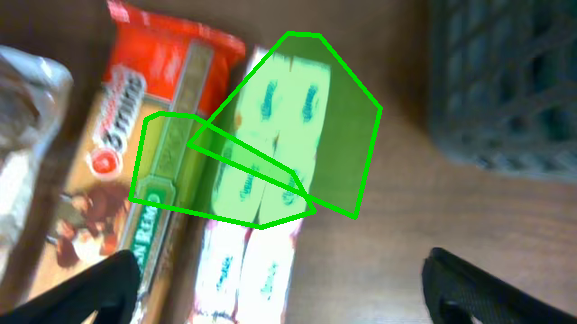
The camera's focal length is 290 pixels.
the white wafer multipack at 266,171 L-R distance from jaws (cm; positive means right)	-1.3
